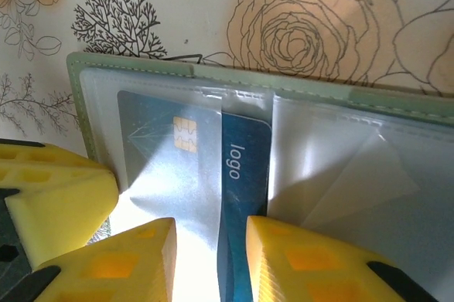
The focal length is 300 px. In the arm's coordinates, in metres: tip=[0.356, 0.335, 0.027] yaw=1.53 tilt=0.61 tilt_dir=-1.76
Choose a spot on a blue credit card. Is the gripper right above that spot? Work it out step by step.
Blue credit card: pixel (247, 136)
Going straight down, the gripper lands at: (224, 218)
Offset right in the image: about 0.007 m
Offset up in the image: about 0.031 m
Image right, in the arm's axes = (cos(yaw), sin(yaw)) = (cos(1.53), sin(1.53)) = (0.041, 0.999)
Image up, in the arm's axes = (-sin(yaw), cos(yaw)) = (-0.999, 0.041)
Move = offset right * image right + offset up * image up = 0.007 * (0.041, 0.999) + 0.031 * (-0.999, 0.041) = (-0.031, 0.008) m
Target = tip + move = (0.356, 0.335) + (-0.031, 0.008) = (0.325, 0.343) m
Distance to move = sqrt((-0.031)^2 + 0.008^2) = 0.032 m
Lined up (within 0.02 m)? 0.032 >= 0.02, so no
